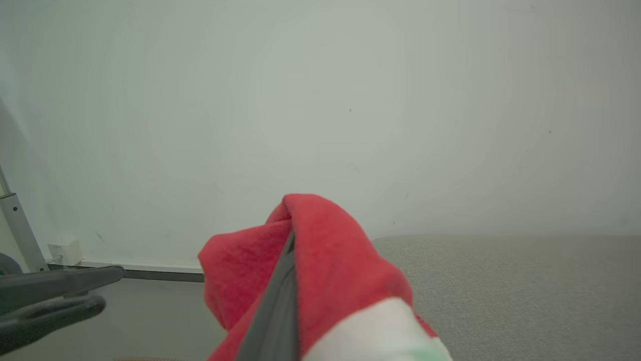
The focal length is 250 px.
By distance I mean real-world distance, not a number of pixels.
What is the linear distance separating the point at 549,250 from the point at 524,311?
0.192 metres

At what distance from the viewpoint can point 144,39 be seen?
24.81 inches

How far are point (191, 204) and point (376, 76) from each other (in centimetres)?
67.9

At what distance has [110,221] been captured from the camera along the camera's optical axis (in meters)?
0.838

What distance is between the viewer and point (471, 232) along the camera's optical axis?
76.1 cm

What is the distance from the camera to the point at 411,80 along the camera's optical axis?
623 millimetres

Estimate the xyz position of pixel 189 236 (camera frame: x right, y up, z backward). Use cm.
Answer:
(-44.6, -12.4, -83.8)

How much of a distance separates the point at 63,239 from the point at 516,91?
60.67 inches

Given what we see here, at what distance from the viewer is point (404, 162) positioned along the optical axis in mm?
700

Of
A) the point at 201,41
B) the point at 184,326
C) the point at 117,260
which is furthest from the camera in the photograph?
the point at 117,260

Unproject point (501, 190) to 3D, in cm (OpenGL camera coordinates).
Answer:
(54.0, 2.9, -70.7)

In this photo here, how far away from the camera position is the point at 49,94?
69.4 cm

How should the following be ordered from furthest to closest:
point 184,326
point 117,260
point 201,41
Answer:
point 117,260, point 184,326, point 201,41

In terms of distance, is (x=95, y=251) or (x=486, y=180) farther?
(x=95, y=251)

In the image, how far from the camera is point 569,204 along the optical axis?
2.304 feet

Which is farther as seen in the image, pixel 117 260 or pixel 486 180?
pixel 117 260

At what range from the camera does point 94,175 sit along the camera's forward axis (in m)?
0.780

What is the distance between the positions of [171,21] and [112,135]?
0.382 meters

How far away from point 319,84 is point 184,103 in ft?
1.269

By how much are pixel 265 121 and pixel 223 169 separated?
19.9 centimetres

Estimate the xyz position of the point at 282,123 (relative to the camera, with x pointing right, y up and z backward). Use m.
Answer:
(-0.102, 0.216, -0.686)

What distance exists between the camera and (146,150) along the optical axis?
2.429ft
